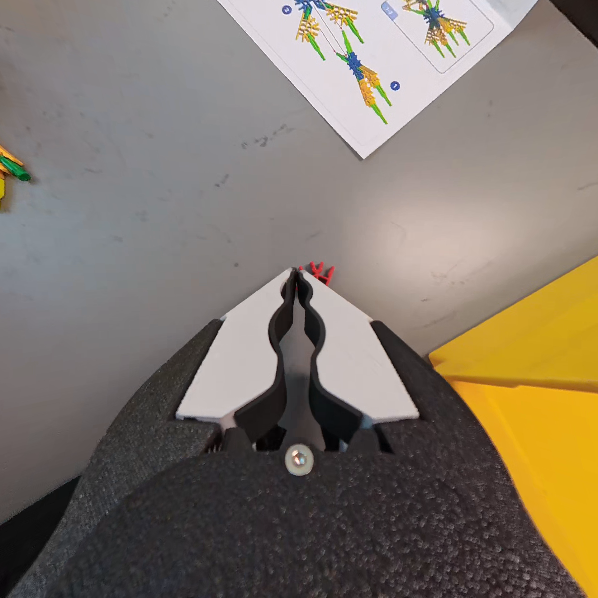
- What is the direct line distance between the printed instruction sheet located at <388, 64> and point <74, 227>? In cm, please. Leave out the unit.
= 23.6
- What is the direct line distance between point <551, 220> and point <102, 43>? In cm, please. Leave out the unit.
= 32.5
- What is the direct line distance between point <27, 180> and point <290, 112>? In cm, please. Leave out the unit.
= 17.4
- What is the direct line distance between point <541, 48> and point <407, 273>? In cm, please. Leave out the unit.
= 19.2
